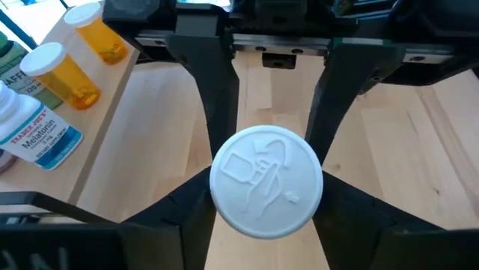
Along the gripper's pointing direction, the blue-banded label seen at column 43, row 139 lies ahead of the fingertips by 4.4 inches.
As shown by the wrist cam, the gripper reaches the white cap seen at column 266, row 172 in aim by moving up.
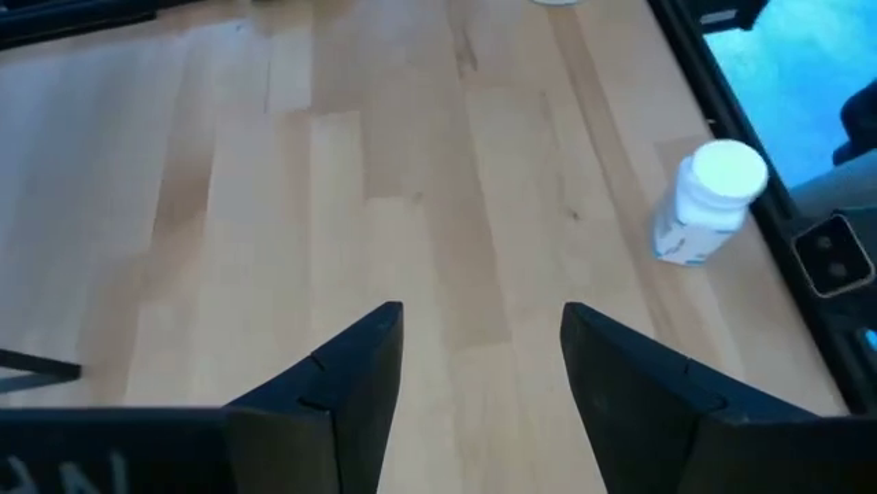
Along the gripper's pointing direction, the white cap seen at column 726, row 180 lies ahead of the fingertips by 5.9 inches.
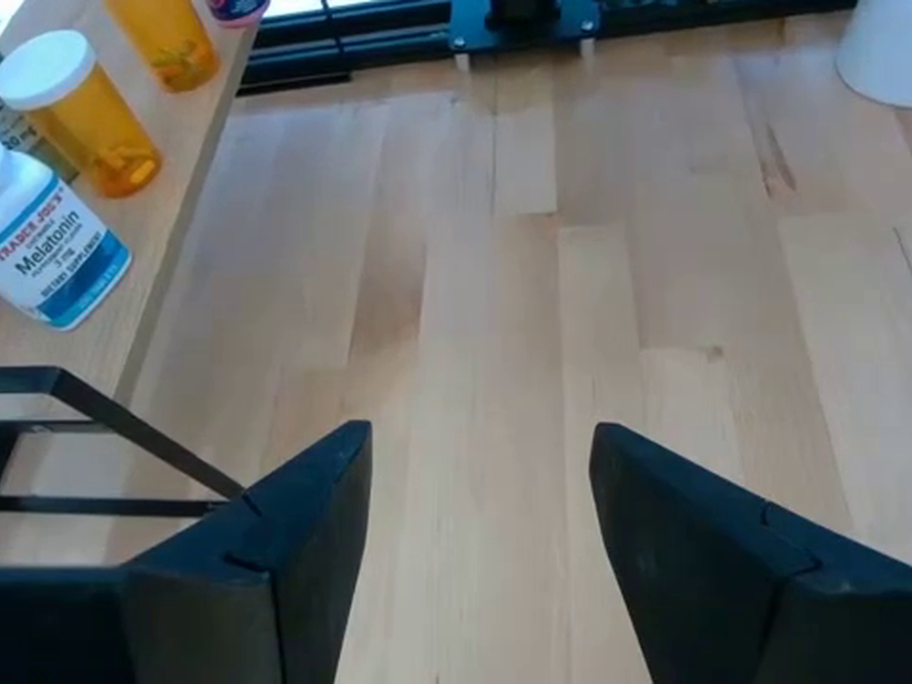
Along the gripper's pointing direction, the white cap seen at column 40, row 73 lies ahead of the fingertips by 7.4 inches.
